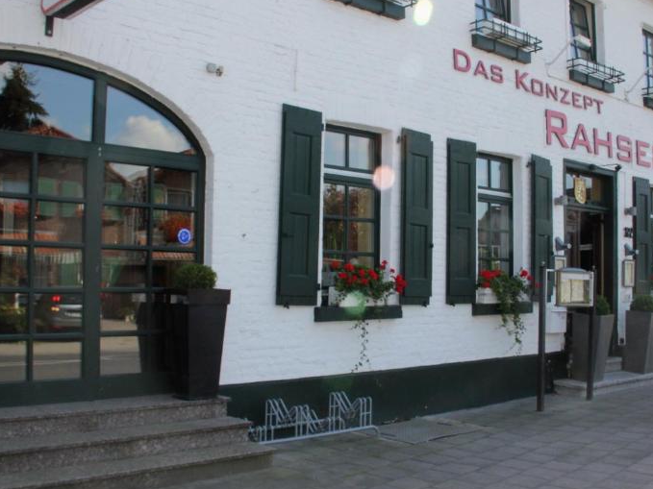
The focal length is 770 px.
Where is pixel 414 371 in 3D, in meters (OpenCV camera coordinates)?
(0.87, 1.25, 7.55)

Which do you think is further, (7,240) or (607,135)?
(607,135)

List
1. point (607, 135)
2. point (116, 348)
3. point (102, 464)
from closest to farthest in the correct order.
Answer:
point (102, 464) → point (116, 348) → point (607, 135)

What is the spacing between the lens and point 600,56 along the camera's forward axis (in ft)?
34.7

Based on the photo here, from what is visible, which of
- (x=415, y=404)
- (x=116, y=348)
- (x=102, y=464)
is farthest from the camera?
(x=415, y=404)

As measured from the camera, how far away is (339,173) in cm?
723

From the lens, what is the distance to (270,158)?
6.54 m

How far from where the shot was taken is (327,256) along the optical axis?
7.12 metres

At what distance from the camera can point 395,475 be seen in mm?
5510

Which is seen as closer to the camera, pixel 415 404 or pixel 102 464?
pixel 102 464

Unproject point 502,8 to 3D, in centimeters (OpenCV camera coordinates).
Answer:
(213, -287, 921)

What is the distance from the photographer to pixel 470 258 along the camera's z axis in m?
8.17

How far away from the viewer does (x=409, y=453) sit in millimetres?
6162

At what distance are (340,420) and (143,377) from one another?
1.89 m

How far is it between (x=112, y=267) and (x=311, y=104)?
2.28 meters

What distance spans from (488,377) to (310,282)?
9.07 feet

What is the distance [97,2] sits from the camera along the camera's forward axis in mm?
4950

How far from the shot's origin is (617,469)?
572cm

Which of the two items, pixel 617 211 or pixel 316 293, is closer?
pixel 316 293

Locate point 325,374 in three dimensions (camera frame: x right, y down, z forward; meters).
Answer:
(-0.01, 1.15, 6.84)

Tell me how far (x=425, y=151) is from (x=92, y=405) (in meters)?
4.06

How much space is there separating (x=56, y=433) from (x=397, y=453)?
8.54 ft

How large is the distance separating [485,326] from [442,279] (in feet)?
2.89
